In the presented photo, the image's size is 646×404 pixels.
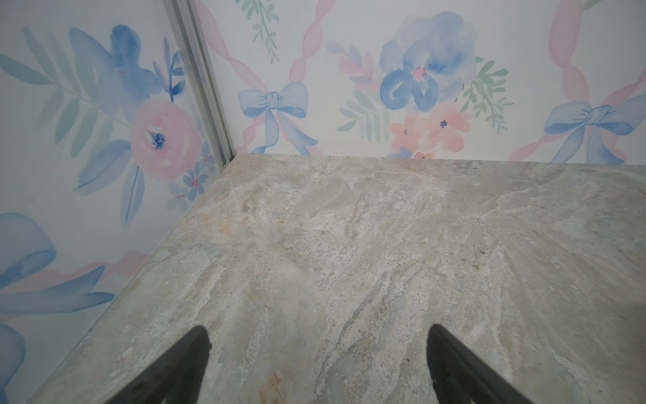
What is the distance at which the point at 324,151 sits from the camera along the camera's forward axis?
48.9 centimetres

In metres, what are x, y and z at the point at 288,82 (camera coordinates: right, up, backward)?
(-0.057, 0.215, -0.424)

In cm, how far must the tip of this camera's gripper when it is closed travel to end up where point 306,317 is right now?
14.2

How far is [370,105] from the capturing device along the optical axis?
42.6 cm

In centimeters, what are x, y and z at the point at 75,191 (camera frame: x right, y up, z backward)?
(-27.2, 1.5, -25.3)

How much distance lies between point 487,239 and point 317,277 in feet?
0.72

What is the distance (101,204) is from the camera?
0.28 m

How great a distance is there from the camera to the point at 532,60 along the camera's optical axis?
0.36 meters

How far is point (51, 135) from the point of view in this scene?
0.752 feet

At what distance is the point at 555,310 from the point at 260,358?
0.29m

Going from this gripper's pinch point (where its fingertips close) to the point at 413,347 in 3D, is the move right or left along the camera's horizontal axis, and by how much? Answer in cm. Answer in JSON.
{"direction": "right", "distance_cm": 8.5}

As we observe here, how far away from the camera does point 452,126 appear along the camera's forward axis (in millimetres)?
425

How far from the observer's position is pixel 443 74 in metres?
0.38

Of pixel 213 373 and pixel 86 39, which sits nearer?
pixel 213 373

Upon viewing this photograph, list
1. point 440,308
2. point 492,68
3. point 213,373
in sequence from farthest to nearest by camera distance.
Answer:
point 492,68
point 440,308
point 213,373

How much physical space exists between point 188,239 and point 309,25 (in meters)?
0.37

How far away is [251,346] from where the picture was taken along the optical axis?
207mm

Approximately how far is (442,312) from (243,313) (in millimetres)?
199

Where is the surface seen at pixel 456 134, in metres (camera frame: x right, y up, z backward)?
(0.263, 0.127, -0.434)

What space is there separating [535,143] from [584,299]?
0.31m

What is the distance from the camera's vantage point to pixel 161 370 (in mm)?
68

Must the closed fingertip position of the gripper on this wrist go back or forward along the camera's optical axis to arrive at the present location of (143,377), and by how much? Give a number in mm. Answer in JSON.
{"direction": "back", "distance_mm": 29}

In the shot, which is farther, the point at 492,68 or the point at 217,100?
the point at 217,100

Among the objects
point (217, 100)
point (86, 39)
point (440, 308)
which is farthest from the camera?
point (217, 100)

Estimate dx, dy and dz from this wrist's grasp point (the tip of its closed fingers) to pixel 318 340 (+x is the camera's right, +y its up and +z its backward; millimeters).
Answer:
(1, -66, -115)

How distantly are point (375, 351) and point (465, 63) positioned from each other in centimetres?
42.5
